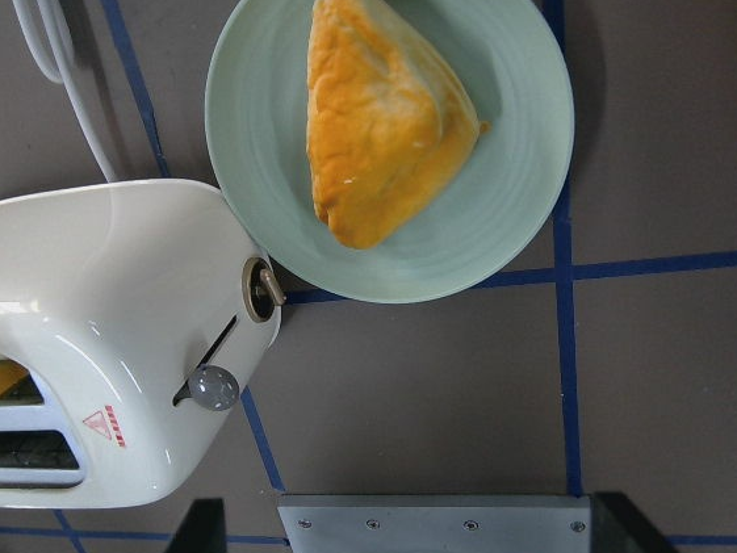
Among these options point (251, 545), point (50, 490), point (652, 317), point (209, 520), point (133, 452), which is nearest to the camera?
point (209, 520)

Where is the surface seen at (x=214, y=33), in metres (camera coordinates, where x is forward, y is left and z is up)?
(0.343, 0.087, 0.137)

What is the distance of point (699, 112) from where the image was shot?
1.034ft

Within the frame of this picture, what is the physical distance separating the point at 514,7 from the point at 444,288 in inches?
6.19

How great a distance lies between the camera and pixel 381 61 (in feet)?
0.971

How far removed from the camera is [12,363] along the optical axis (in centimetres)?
28.6

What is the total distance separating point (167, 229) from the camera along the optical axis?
12.76 inches

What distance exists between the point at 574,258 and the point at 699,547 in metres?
0.270

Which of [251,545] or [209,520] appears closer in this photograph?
[209,520]

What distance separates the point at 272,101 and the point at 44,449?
22.6cm

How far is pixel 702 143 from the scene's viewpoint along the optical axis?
0.322 m

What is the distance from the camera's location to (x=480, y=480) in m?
0.469

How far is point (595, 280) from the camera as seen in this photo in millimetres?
371

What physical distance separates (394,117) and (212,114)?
0.110 m

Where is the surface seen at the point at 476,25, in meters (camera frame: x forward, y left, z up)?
(0.308, -0.054, 0.127)

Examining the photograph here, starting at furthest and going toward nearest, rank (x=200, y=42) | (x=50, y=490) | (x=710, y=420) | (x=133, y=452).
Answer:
1. (x=710, y=420)
2. (x=200, y=42)
3. (x=50, y=490)
4. (x=133, y=452)

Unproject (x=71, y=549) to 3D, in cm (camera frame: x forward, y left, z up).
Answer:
(62.2, 30.9, -28.4)

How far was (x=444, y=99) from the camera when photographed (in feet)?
0.991

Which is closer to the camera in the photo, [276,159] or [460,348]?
[276,159]

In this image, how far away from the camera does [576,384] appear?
410 mm

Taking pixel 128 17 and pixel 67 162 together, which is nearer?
pixel 128 17

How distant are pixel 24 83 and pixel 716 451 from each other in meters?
0.515

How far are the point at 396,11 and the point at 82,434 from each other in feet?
0.851
